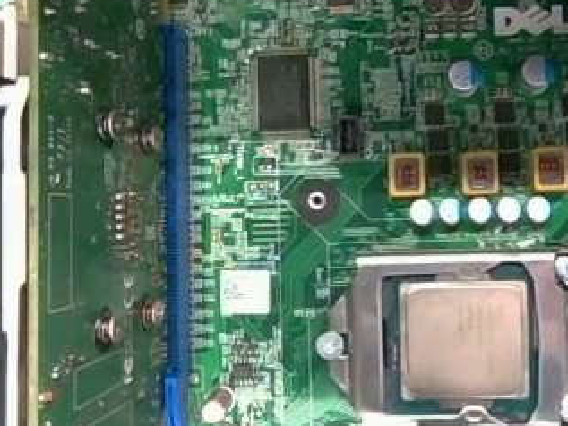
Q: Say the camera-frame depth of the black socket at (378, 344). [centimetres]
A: 18.3
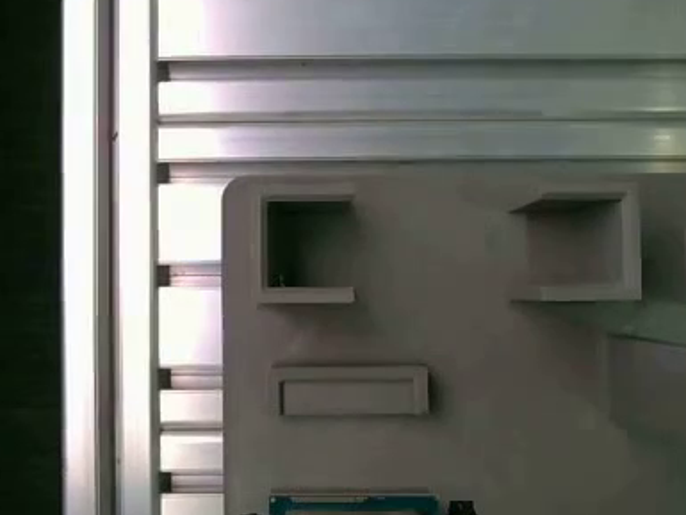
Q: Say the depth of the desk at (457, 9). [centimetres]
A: 28.1
